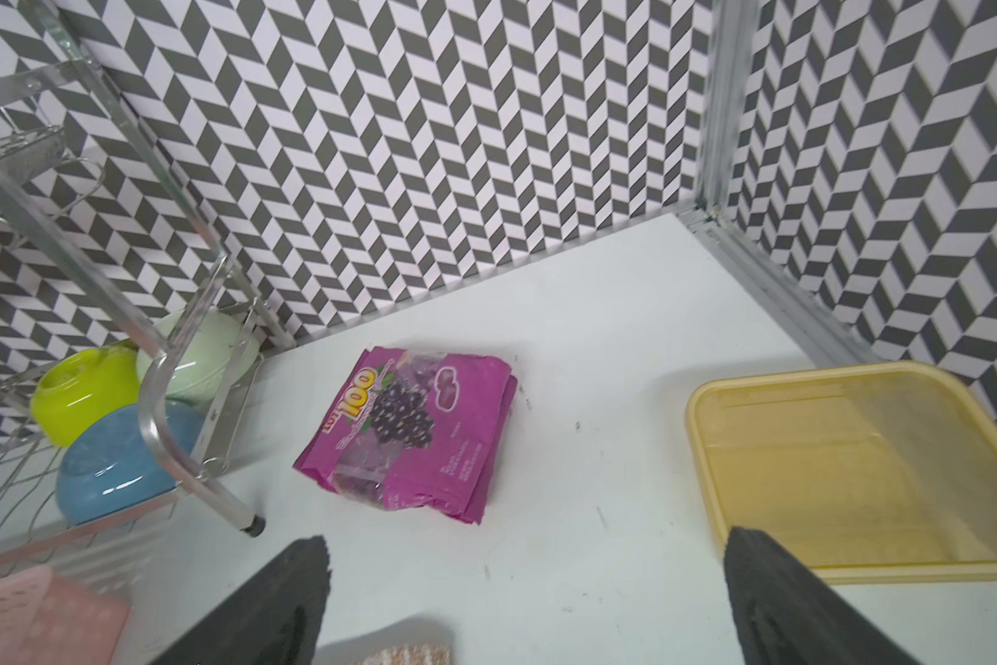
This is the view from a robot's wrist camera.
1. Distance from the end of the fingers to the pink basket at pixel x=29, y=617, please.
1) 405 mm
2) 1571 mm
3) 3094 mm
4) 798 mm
1
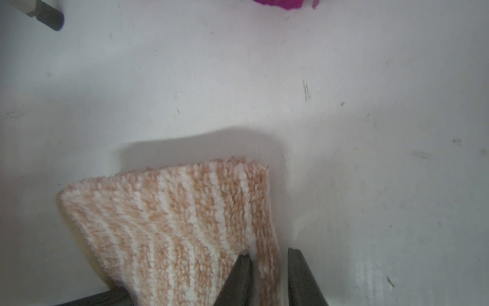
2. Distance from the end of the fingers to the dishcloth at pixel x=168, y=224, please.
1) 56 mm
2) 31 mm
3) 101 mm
1
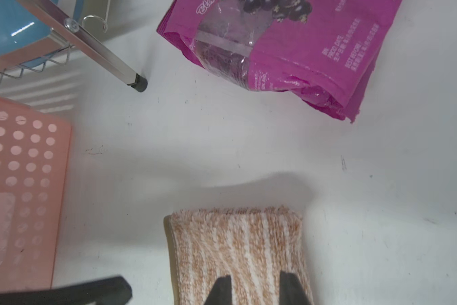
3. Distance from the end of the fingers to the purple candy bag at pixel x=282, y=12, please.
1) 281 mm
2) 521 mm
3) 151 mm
3
